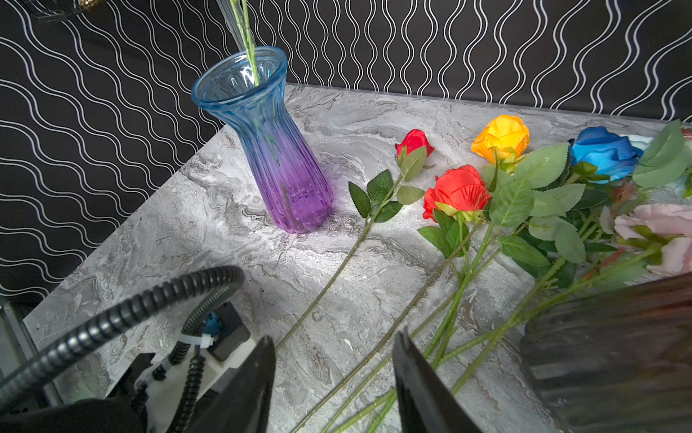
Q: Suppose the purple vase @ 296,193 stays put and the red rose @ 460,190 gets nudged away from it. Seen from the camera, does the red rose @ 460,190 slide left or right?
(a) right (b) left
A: a
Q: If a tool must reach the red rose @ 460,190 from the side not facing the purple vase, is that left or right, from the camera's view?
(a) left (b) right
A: b
